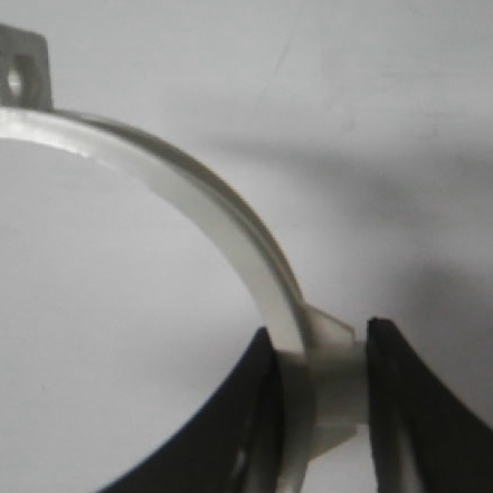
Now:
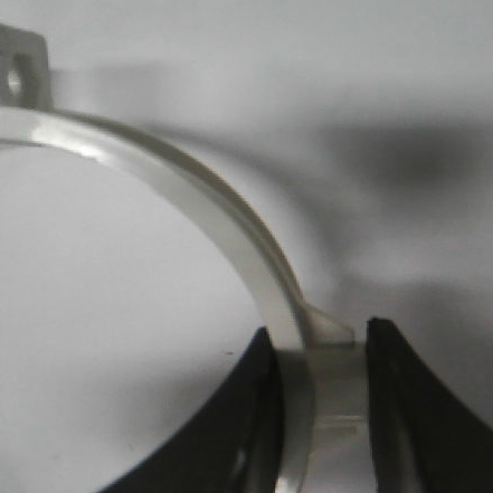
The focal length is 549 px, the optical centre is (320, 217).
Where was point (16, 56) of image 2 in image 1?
moved
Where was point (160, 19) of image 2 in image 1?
out of view
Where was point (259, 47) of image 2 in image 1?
hidden
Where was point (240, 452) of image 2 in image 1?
on the gripper
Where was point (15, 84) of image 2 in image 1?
moved
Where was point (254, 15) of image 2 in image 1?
hidden
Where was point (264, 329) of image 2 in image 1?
on the gripper
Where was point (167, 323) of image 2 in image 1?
out of view
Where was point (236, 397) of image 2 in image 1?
on the gripper
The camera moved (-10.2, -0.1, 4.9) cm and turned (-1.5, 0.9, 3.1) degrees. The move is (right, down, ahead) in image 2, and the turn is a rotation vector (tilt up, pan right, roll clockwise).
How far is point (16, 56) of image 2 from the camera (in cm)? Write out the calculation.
Match in image 1: it moved, so can't triangulate
Depth ≈ 11.0 cm
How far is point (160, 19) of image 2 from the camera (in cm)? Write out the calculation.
Match in image 1: out of view, so can't triangulate
Depth ≈ 15.0 cm
